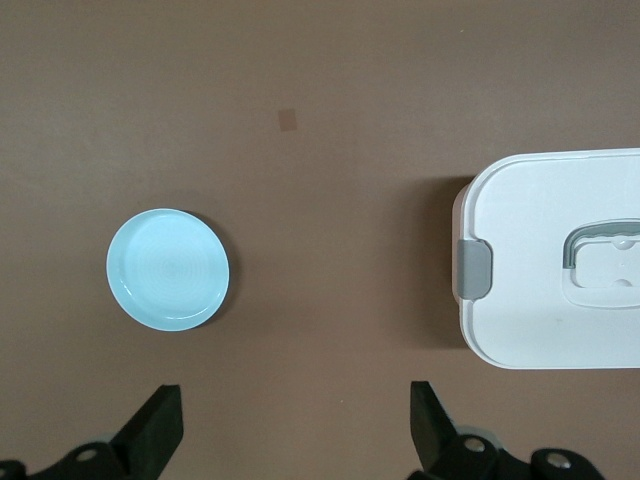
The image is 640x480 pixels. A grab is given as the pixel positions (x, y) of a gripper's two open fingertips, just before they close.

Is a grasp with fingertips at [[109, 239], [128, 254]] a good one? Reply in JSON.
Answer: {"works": true}

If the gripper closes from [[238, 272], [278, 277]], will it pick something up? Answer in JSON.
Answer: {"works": false, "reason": "misses"}

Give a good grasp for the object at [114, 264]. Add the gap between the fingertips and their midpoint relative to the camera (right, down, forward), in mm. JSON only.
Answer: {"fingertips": [[205, 274], [244, 279]], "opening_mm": 61, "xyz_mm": [-148, 49, 582]}

